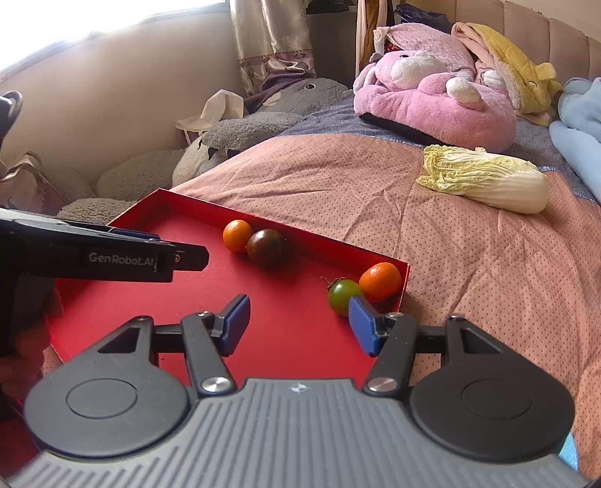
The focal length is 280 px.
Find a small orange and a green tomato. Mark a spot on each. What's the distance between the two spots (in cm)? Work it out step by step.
Small orange: pixel (380, 282), depth ≈ 23.1 cm
Green tomato: pixel (341, 292), depth ≈ 23.0 cm
Offset across the image ≈ 3.5 cm
Depth offset = 23.1 − 23.0 = 0.1 cm
Straight-line distance = √(offset across the image² + depth offset²) = √(3.5² + 0.1²) = 3.5 cm
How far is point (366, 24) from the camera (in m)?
1.026
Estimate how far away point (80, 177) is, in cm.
78.6
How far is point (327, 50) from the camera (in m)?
1.553
